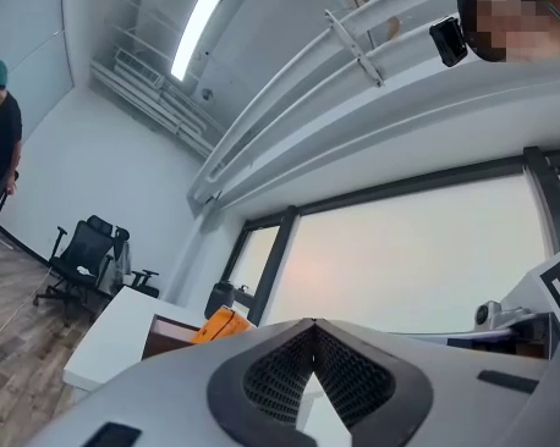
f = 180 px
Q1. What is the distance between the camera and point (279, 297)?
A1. Roughly 137.3 cm.

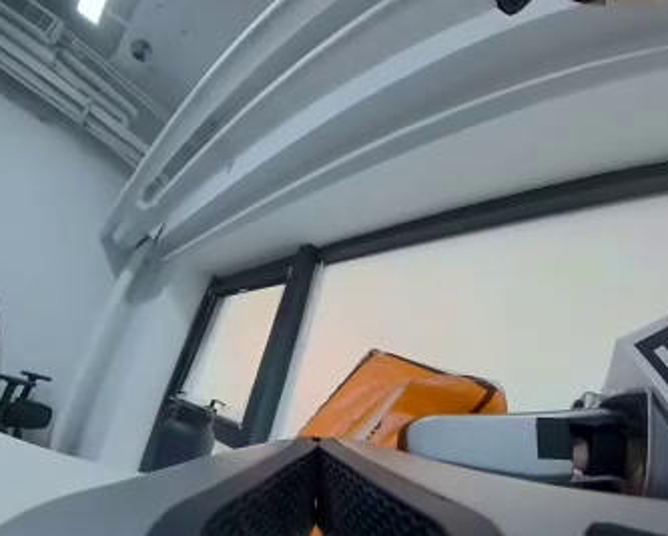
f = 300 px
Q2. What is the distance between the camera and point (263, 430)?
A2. Roughly 105.4 cm.

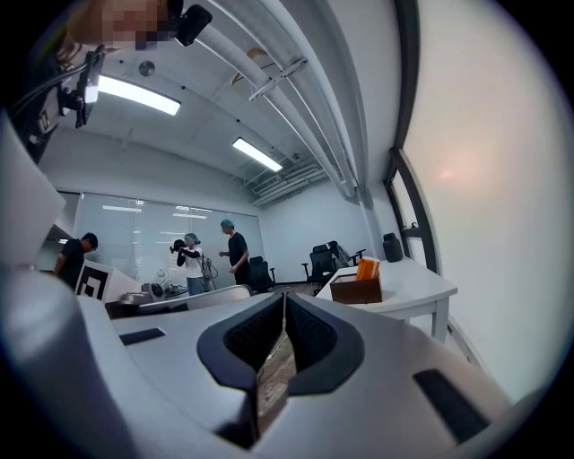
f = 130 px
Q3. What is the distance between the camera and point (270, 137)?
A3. Roughly 240.5 cm.

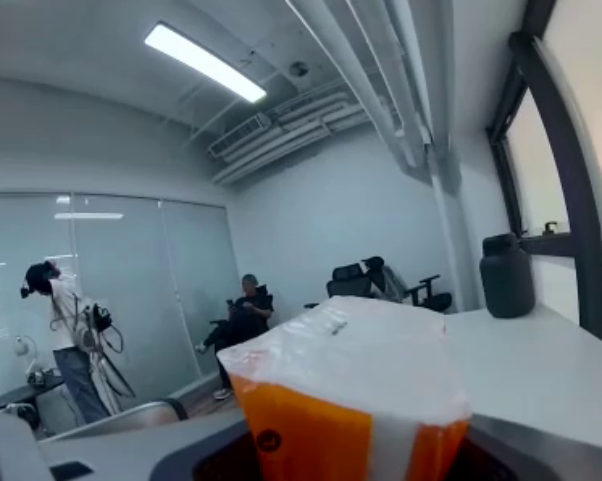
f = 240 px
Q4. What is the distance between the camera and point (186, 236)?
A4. Roughly 338.5 cm.

